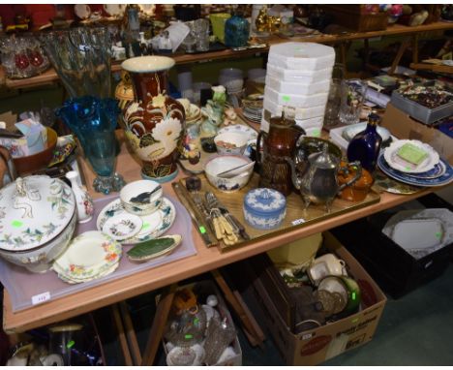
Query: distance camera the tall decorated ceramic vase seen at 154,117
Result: about 53.1in
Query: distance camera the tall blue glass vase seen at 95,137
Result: about 55.4in
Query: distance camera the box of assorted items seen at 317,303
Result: about 62.6in
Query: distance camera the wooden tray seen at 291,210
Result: about 54.4in
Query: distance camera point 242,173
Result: about 55.8in
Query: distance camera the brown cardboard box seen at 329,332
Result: about 61.3in
